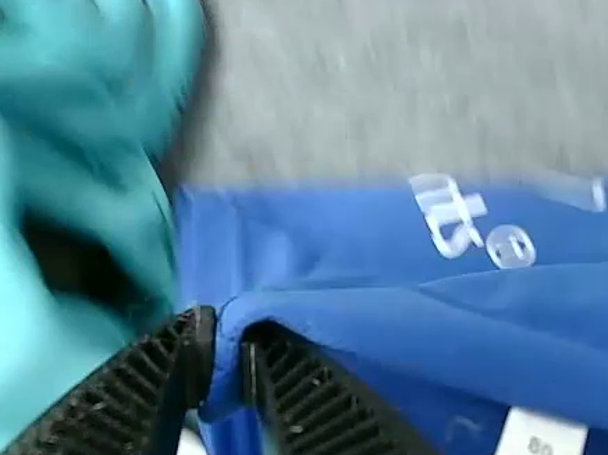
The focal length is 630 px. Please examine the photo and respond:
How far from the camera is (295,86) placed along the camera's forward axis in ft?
0.776

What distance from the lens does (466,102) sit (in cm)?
23.4

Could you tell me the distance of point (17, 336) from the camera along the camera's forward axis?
0.479 feet

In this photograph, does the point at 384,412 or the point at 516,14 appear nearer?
the point at 384,412

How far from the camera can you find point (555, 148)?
0.749ft

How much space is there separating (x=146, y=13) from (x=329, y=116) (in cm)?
7.7

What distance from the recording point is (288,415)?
0.096m

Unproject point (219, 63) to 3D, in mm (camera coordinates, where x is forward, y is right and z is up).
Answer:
(241, -33, 63)

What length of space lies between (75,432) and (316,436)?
3.5 centimetres

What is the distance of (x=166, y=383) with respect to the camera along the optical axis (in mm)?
103

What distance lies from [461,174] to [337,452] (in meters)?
0.154

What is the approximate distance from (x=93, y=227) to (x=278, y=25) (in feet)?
0.364

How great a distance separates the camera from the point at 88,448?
8.7 centimetres

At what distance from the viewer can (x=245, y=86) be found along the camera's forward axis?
23.7 centimetres

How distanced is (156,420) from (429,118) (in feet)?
0.551

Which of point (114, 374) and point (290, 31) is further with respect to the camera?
point (290, 31)

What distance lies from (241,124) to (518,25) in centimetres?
10.9

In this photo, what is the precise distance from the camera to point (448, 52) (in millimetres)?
240

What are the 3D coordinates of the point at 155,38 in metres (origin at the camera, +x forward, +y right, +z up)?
(0.229, -0.055, 0.070)

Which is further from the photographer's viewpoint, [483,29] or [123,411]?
[483,29]

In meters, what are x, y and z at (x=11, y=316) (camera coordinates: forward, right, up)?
(0.147, -0.070, -0.021)
